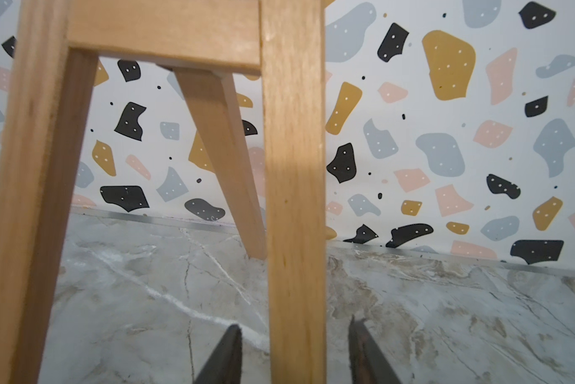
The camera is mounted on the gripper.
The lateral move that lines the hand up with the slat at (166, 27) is 1.6 in left.
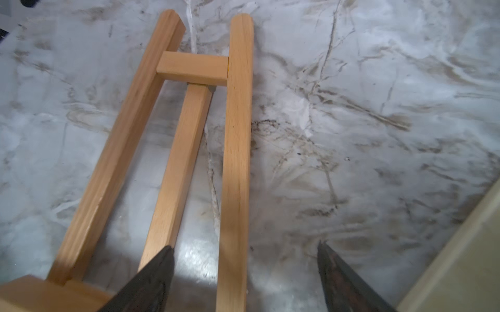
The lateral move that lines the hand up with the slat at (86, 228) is 4.9 in left.
